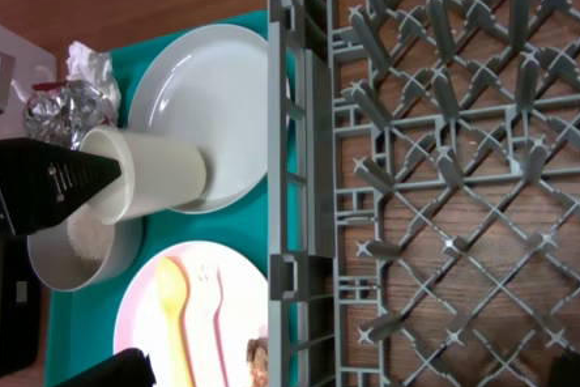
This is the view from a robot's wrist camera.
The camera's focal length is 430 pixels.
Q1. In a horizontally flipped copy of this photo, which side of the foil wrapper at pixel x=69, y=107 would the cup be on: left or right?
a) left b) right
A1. a

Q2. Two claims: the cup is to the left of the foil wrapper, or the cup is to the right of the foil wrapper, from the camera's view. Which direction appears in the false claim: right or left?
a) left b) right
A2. a

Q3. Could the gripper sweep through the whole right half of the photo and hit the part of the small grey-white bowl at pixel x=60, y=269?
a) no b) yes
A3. a

